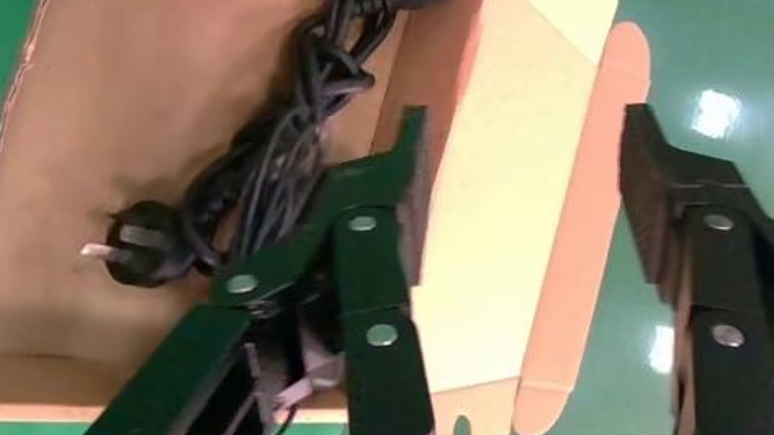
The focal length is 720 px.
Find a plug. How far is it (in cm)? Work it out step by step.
Location: (148, 255)
Endpoints: (120, 211), (150, 287)
Apparent size = sqrt((150 - 120)^2 + (287 - 211)^2) = 82 px
True size ≈ 3.6 cm
Distance = focal length * true size / apparent size = 720 * 3.6 / 82 = 31.6 cm
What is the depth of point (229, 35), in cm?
33.7
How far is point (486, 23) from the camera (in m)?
0.421
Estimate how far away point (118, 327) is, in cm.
31.1
